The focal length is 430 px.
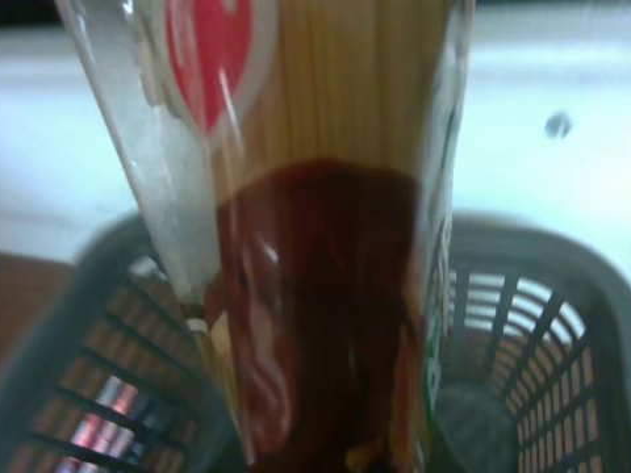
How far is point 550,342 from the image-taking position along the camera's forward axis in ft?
1.115

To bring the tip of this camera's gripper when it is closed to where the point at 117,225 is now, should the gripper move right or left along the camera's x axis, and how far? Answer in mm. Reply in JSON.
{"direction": "left", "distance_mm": 188}

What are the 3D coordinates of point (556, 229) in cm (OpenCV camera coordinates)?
(21.6, -0.6, 36.6)

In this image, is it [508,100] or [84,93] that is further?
[84,93]

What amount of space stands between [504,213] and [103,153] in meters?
0.430

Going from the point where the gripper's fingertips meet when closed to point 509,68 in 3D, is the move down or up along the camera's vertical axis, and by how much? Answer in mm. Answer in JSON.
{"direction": "up", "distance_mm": 147}

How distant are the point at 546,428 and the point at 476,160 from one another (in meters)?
0.233

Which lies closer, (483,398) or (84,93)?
(84,93)

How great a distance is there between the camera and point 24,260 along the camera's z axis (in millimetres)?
817

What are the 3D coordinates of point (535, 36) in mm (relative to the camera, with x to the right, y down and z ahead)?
(143, -130, 266)

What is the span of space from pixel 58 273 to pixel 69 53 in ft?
1.651

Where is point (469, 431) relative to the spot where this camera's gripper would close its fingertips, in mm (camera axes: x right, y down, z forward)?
(162, 178, 357)

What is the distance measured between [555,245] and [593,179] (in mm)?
72

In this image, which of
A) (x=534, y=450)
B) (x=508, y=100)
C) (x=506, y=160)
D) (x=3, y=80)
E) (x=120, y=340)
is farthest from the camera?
(x=3, y=80)

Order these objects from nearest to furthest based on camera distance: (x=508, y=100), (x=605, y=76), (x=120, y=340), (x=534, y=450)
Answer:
(x=605, y=76), (x=508, y=100), (x=534, y=450), (x=120, y=340)

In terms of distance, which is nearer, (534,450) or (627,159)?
(627,159)

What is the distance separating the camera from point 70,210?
0.632m

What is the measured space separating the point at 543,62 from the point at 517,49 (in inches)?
0.75

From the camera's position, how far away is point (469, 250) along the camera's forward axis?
1.021 ft

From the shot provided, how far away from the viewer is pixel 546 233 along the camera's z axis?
0.300 metres

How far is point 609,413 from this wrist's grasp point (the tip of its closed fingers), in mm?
228

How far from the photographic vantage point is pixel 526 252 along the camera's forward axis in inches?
11.65

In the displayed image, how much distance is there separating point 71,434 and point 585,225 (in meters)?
0.481

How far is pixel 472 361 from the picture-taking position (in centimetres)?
44.3

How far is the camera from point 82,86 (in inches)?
16.42

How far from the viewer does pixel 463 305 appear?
36.9 centimetres

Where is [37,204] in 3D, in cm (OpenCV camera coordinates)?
(-40.3, -4.7, 64.5)
